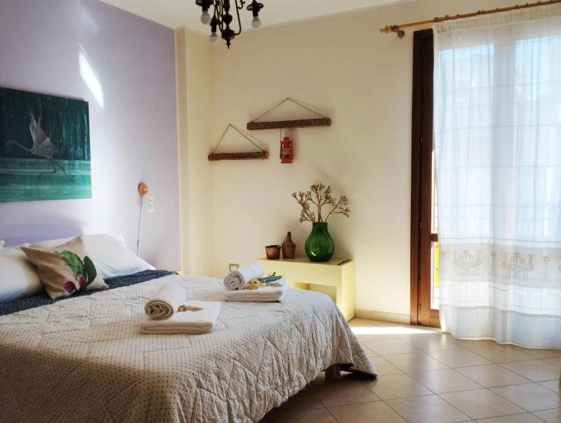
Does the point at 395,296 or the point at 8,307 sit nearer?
the point at 8,307

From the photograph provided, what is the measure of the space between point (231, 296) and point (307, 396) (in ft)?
2.36

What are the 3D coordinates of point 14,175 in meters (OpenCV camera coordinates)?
(-1.71, -0.23, 3.15)

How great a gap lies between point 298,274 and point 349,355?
1321 millimetres

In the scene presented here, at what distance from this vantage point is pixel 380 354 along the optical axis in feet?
11.3

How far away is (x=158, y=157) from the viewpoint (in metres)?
4.35

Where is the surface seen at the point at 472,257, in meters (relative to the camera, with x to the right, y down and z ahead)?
(1.42, 0.34, 3.70)

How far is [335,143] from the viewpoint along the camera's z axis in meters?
4.32

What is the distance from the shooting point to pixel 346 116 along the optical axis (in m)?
4.27

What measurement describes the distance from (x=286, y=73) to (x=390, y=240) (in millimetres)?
1769

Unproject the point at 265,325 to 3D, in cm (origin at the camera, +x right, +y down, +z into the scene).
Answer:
(-7, 54, 235)

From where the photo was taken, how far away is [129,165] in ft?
13.2

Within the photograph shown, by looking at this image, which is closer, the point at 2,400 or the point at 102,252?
the point at 2,400

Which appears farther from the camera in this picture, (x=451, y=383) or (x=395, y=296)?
(x=395, y=296)

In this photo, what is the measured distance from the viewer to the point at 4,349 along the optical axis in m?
2.08

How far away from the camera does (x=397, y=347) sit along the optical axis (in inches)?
141

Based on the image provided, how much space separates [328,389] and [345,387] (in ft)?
0.34

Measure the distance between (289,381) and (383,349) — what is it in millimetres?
1339

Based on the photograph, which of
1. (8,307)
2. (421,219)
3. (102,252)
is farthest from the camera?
(421,219)

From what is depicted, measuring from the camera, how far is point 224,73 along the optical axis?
4.84 m

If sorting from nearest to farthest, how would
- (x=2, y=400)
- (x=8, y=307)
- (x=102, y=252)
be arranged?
(x=2, y=400)
(x=8, y=307)
(x=102, y=252)

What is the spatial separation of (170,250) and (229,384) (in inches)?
104

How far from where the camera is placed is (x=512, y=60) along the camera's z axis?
3525mm
